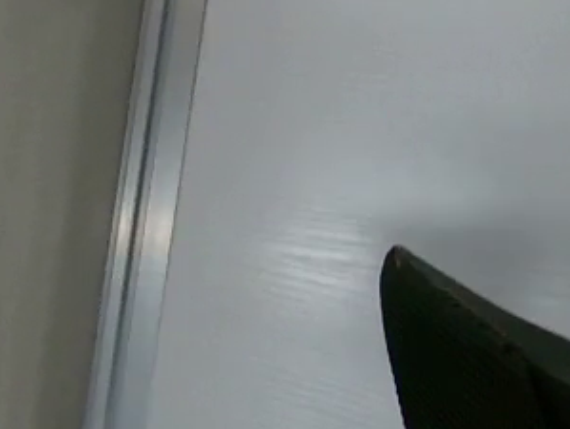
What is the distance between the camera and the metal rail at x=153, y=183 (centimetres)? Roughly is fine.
~47 cm.
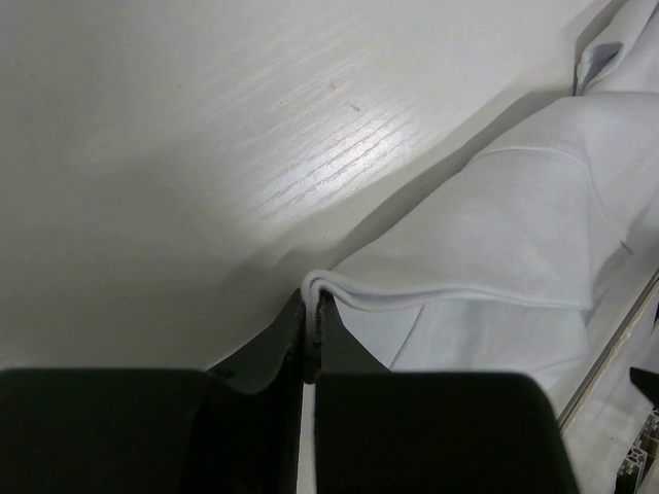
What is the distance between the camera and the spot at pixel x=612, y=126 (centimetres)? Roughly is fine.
~21 cm.
